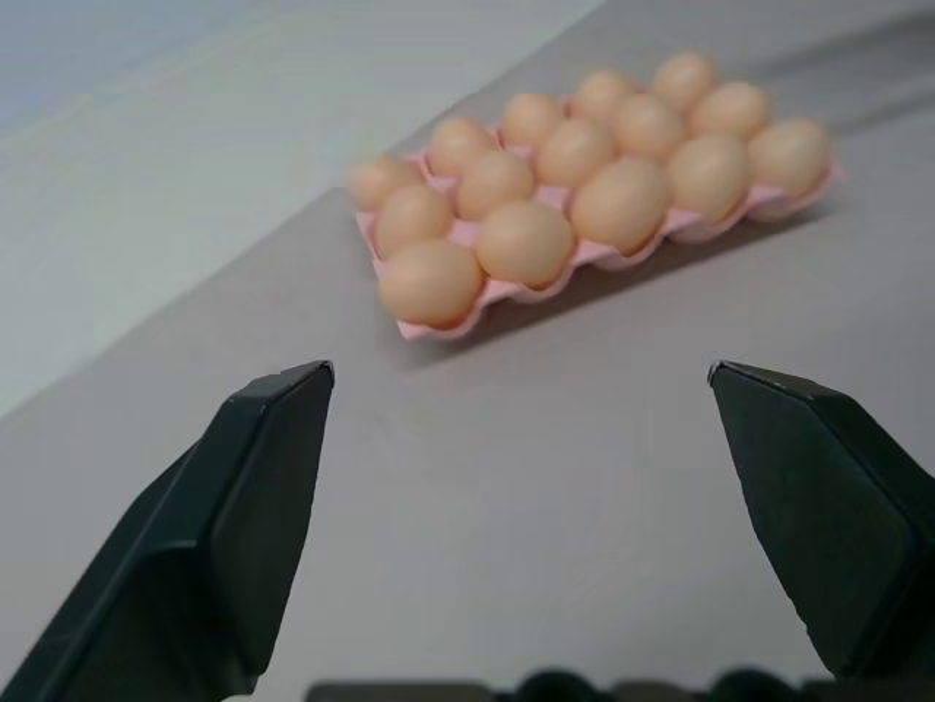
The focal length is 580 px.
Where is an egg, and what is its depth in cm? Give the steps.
Pixel: (523, 244)
Edge pixels: (482, 223), (565, 264)
Size in the image = √((565 - 482)² + (264 - 223)²) = 93 px
Real size ≈ 4.1 cm
Distance = focal length · real size / size in the image = 580 · 4.1 / 93 = 25.6 cm
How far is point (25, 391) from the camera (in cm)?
29.9
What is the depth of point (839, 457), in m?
0.071
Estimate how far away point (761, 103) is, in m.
0.293
